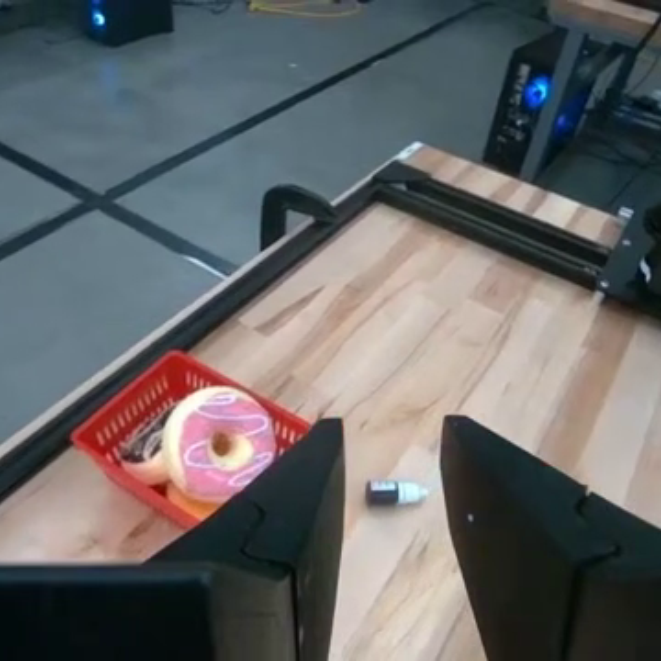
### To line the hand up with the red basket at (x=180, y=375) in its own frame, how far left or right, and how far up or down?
left by 14.9 cm and down by 14.5 cm

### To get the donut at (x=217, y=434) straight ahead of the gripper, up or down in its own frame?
down

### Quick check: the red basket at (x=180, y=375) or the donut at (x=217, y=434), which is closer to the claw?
donut

